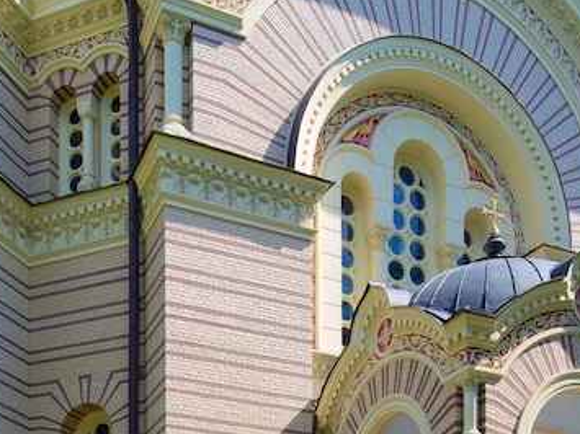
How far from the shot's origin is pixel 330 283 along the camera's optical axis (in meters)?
20.0

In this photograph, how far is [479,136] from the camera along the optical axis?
75.6 feet

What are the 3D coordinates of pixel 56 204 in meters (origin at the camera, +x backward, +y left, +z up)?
(-19.14, 3.64, 0.18)

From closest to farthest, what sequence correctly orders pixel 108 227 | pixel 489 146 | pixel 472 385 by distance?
1. pixel 472 385
2. pixel 108 227
3. pixel 489 146

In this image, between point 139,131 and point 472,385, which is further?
point 139,131

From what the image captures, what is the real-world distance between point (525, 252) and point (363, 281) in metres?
3.76

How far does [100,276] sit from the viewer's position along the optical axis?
61.8 feet

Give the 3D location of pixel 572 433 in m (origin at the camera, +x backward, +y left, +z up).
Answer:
(-18.32, -4.25, -3.26)

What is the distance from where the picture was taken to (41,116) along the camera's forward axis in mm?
20201

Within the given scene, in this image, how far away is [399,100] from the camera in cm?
2202

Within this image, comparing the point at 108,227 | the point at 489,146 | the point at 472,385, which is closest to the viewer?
the point at 472,385

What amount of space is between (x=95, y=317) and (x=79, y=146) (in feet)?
10.3

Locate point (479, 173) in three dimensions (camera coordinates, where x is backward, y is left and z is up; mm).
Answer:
(-22807, -3496, 787)

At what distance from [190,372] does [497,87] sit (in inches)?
339

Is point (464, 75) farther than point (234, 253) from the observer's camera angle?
Yes

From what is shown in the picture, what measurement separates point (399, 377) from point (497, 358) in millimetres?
1712

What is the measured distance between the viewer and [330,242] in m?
20.2

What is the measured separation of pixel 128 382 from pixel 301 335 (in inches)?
108

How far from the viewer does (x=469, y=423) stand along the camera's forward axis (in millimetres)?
15884

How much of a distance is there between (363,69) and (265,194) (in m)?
3.37

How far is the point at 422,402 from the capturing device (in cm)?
1677

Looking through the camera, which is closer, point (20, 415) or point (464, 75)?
point (20, 415)

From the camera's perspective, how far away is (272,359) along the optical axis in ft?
60.1
